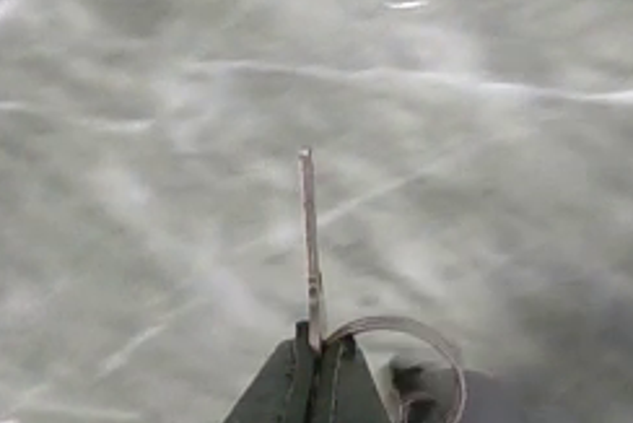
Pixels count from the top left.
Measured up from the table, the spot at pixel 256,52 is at 0.0cm.
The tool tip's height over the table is 4.8cm.
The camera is 15.3cm above the table.
